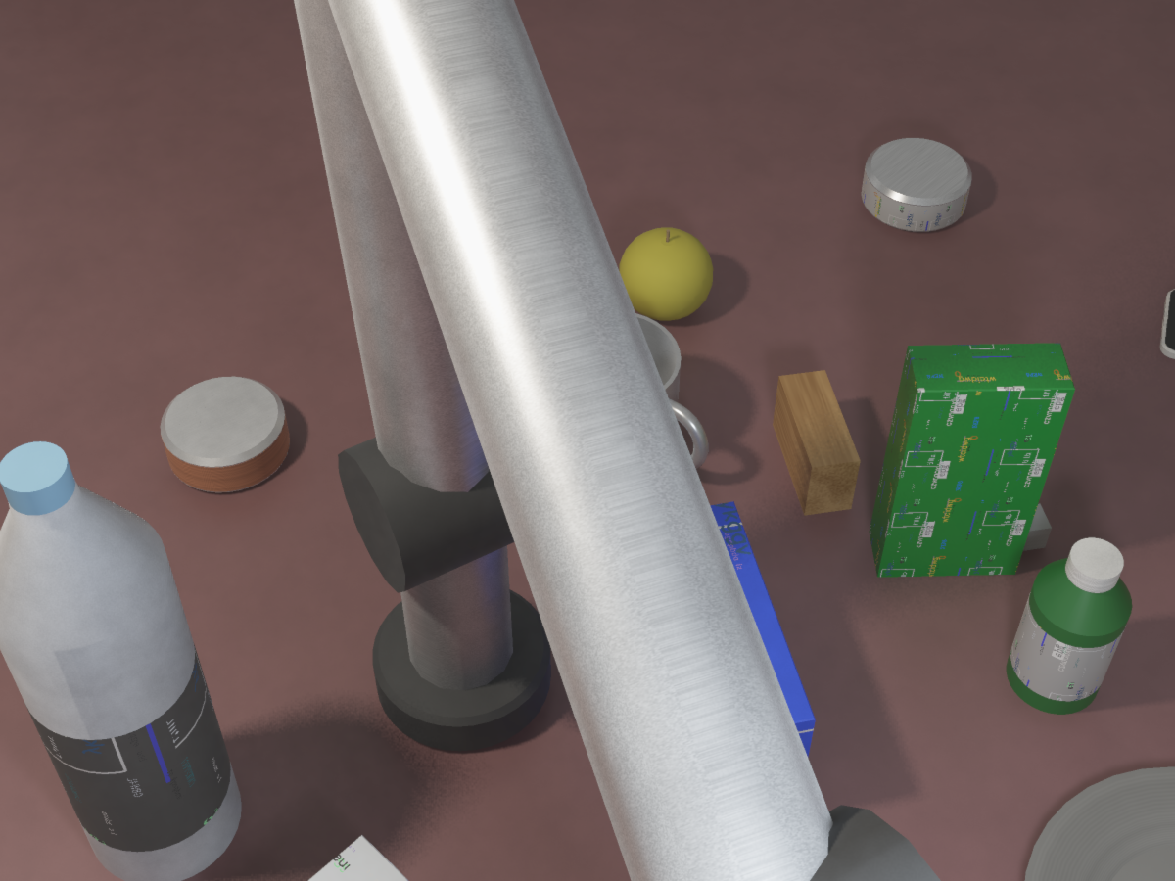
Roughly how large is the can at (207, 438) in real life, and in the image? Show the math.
Physical size ≈ 8.3 cm
Endpoints: (165, 451), (285, 417)
Size in pixels = √((285 - 165)² + (451 - 417)²) = 125 px
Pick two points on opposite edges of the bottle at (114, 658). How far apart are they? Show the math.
Physical size ≈ 8.5 cm
Endpoints: (18, 688), (190, 635)
Size in pixels = √((190 - 18)² + (688 - 635)²) = 180 px
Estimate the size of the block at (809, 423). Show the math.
Physical size ≈ 10.0 cm
Endpoints: (792, 374), (840, 510)
Size in pixels = √((840 - 792)² + (510 - 374)²) = 144 px
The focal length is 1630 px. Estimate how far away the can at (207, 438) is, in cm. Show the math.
Distance from the camera = focal length · physical size / size in pixels = 1630 · 8.3 / 125 = 108.2 cm
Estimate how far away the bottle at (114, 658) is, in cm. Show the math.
Distance from the camera = focal length · physical size / size in pixels = 1630 · 8.5 / 180 = 77.0 cm
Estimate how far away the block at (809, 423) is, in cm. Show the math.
Distance from the camera = focal length · physical size / size in pixels = 1630 · 10.0 / 144 = 113.2 cm
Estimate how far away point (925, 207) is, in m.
1.280
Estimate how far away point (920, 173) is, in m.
1.299
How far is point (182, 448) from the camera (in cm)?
109.9
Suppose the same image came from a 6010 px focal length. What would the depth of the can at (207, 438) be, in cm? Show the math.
Distance from the camera = focal length · physical size / size in pixels = 6010 · 8.3 / 125 = 399.1 cm
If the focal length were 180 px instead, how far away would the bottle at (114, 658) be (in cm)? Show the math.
Distance from the camera = focal length · physical size / size in pixels = 180 · 8.5 / 180 = 8.5 cm
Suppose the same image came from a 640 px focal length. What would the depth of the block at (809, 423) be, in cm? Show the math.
Distance from the camera = focal length · physical size / size in pixels = 640 · 10.0 / 144 = 44.4 cm
